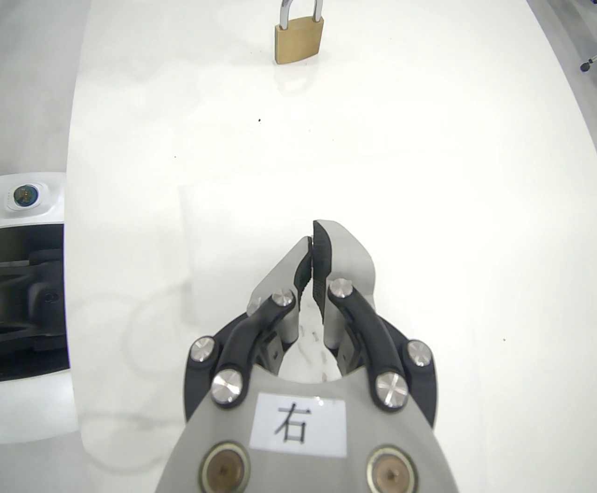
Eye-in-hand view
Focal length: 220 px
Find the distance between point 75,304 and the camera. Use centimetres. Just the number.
15.2
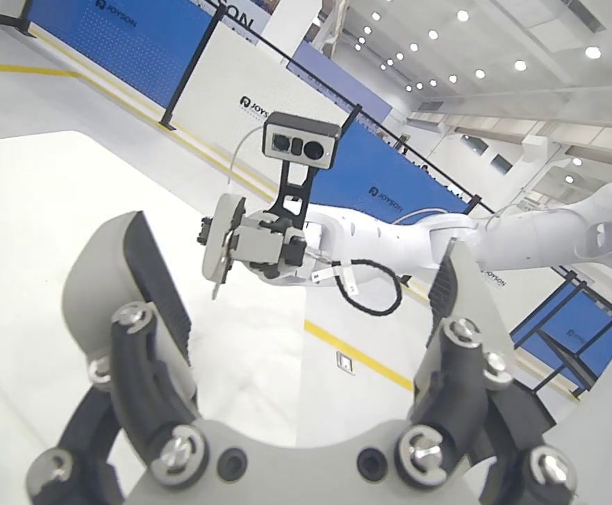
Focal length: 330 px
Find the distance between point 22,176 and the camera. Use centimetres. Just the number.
46.3
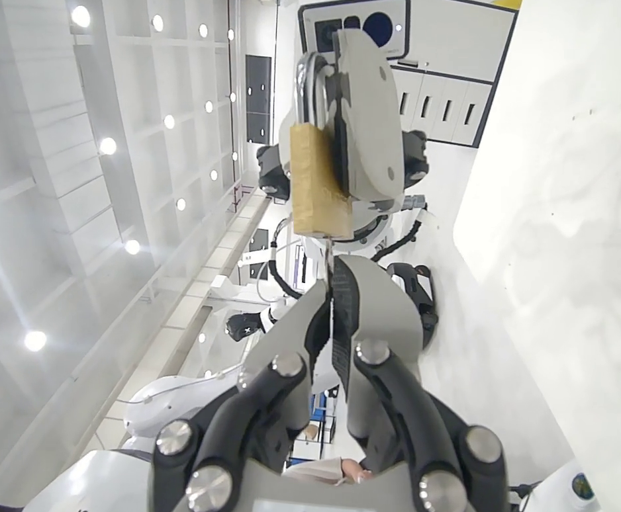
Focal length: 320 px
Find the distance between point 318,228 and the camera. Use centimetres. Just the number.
10.0
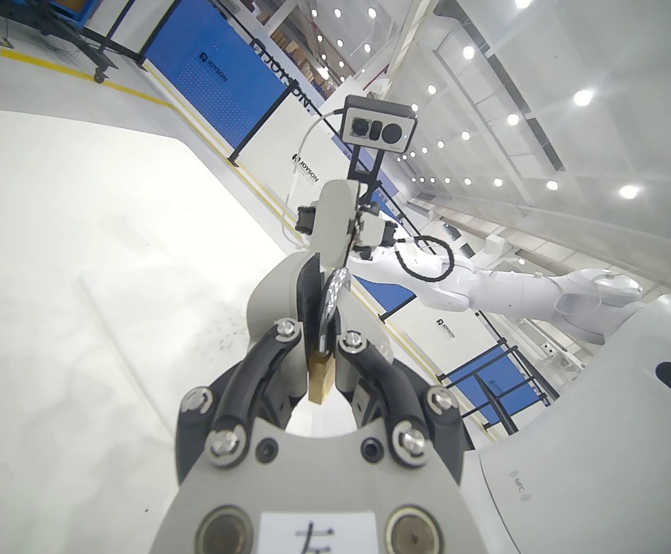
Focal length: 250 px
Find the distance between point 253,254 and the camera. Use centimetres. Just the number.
56.4
